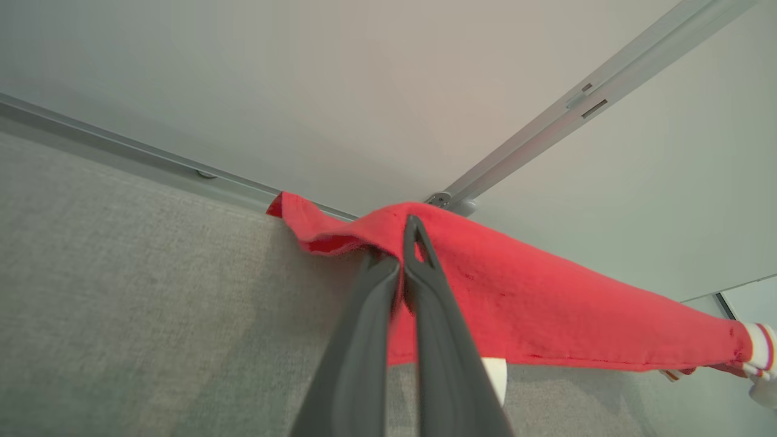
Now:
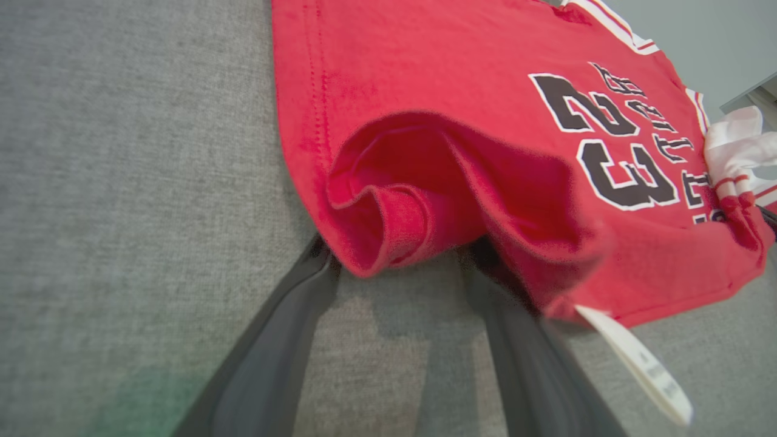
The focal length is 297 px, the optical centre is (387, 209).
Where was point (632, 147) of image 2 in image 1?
out of view
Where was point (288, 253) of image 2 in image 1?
moved
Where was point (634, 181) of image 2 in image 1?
out of view
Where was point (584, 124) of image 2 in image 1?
out of view
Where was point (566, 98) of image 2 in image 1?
out of view
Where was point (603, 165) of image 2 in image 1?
out of view
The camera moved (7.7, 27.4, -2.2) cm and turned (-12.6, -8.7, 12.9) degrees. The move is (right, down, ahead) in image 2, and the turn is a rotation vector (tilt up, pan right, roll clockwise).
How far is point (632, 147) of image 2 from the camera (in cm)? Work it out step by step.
Match in image 1: out of view, so can't triangulate
Depth ≈ 17.8 cm
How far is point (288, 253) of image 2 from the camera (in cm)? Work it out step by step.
Match in image 1: it moved, so can't triangulate
Depth ≈ 8.4 cm
